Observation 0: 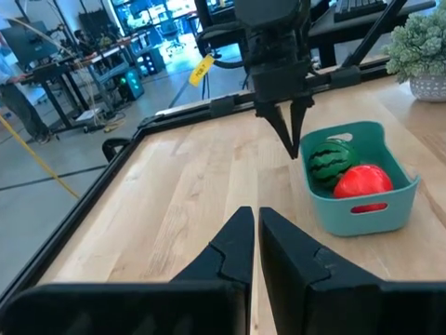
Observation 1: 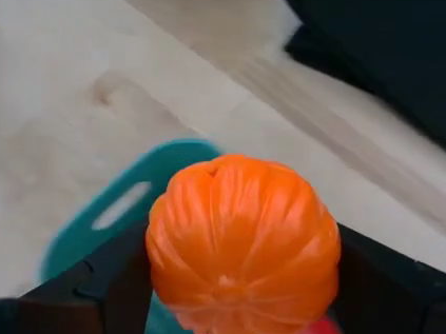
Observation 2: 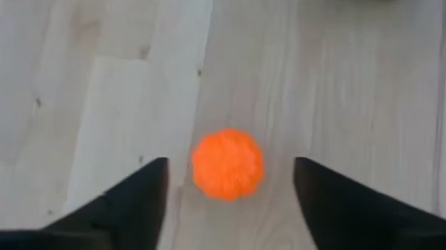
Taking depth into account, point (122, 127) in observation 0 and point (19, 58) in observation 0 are 1.41 m apart.
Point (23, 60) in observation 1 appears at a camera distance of 0.26 m.
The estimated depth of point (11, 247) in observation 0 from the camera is 2.19 m.
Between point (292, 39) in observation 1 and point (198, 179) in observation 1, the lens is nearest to point (198, 179) in observation 1.
